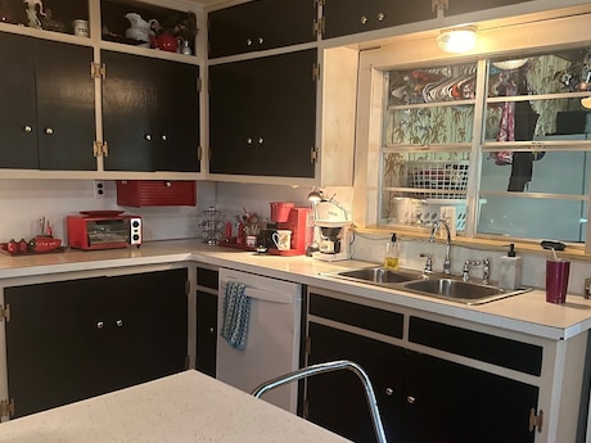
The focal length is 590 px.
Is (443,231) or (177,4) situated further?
(177,4)

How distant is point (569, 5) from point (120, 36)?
252 centimetres

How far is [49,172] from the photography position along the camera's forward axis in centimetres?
324

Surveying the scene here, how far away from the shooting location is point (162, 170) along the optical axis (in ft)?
12.1

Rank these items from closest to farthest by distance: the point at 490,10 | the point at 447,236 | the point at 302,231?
1. the point at 490,10
2. the point at 447,236
3. the point at 302,231

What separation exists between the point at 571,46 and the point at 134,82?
234 centimetres

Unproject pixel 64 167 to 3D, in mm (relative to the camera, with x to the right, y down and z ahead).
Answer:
(-1265, -294, 3290)

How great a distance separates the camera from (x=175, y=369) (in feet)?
11.5

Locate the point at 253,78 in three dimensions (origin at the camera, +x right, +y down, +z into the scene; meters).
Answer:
(-0.24, -0.83, 3.51)

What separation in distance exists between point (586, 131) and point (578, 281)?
25.5 inches

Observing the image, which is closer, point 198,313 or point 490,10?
point 490,10

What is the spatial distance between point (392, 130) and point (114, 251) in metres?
1.75

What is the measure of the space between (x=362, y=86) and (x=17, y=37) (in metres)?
1.81

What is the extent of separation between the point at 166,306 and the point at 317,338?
3.50ft

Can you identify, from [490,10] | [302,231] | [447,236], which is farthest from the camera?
[302,231]

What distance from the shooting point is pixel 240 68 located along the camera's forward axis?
359 centimetres

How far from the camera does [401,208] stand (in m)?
3.28

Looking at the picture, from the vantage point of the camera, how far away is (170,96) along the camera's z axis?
370cm

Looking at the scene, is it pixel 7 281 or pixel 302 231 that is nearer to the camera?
pixel 7 281

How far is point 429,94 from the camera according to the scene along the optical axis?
313 cm

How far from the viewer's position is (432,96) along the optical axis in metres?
3.12

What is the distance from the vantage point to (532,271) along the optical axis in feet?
8.71

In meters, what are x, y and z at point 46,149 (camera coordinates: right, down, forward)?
(-1.33, -0.38, 3.22)
